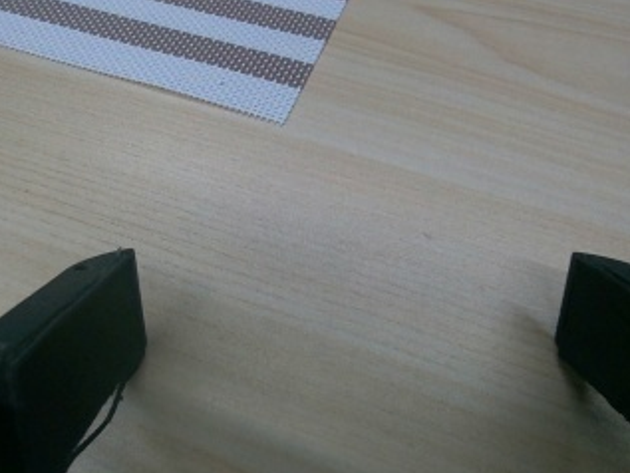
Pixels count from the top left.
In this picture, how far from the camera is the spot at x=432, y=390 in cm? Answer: Approximately 9.1 cm.
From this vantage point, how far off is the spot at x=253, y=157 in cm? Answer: Approximately 11.8 cm.
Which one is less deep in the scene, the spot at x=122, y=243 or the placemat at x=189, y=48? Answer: The spot at x=122, y=243.
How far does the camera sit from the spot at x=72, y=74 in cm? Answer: Approximately 13.2 cm.
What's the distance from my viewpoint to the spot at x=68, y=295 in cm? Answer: Approximately 6.4 cm.
